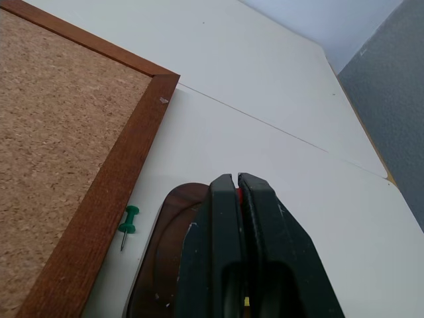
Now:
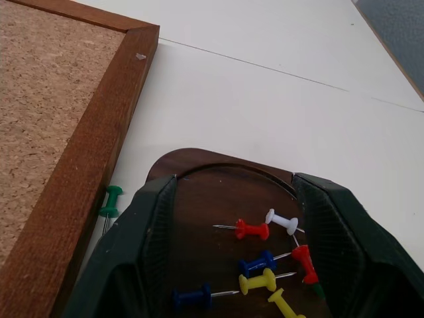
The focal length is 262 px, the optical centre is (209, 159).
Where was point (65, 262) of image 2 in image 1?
[94, 270]
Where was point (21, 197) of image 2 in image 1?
[59, 209]
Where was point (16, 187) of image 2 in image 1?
[55, 200]
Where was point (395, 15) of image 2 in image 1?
[369, 92]
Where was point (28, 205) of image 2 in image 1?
[65, 217]
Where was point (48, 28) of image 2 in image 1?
[88, 63]
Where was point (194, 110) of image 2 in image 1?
[201, 153]
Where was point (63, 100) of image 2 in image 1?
[98, 129]
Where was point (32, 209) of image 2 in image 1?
[69, 221]
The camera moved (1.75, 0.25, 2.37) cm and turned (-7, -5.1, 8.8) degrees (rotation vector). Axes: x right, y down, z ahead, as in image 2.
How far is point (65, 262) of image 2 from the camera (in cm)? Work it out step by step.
Same point in image 1: (94, 270)
Lens distortion: small
Corrected for the turn = (94, 270) rotated by (7, 5.1, -8.8) degrees = (140, 244)
Shift in x = 140 - 65 = 75 px
Pixels from centre = 140 - 209 = -69 px
Depth = (focal length * move right - pixels from centre * move ahead) / shift = (262 * 1.75 - (-69) * 2.37) / 75 = (458.5 - (-163.53)) / 75 = 622.03 / 75 = 8.3 cm
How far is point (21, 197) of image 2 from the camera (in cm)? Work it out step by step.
Same point in image 1: (59, 209)
Lens distortion: small
Corrected for the turn = (59, 209) rotated by (7, 5.1, -8.8) degrees = (97, 194)
Shift in x = 97 - 21 = 76 px
Pixels from centre = 97 - 209 = -112 px
Depth = (focal length * move right - pixels from centre * move ahead) / shift = (262 * 1.75 - (-112) * 2.37) / 76 = (458.5 - (-265.44)) / 76 = 723.94 / 76 = 9.5 cm
